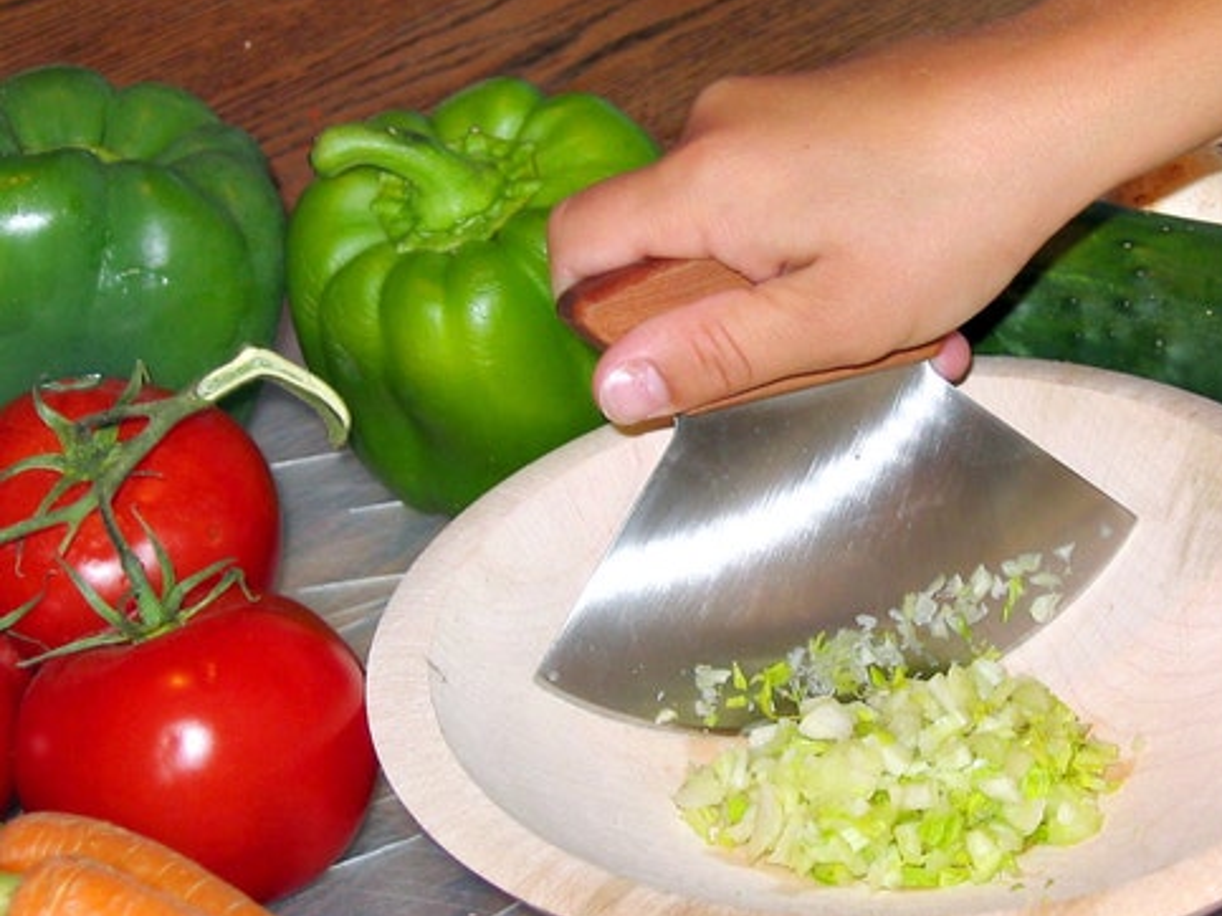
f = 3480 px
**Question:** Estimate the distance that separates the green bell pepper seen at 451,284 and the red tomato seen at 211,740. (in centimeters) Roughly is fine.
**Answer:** roughly 14 centimetres

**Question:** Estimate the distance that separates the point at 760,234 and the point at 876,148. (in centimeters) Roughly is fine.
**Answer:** roughly 3 centimetres

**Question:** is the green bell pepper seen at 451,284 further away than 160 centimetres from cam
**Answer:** no

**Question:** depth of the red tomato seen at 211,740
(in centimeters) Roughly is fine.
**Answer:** I'd estimate 70 centimetres.

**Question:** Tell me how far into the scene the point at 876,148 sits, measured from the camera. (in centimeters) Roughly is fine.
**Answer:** 70 centimetres from the camera.

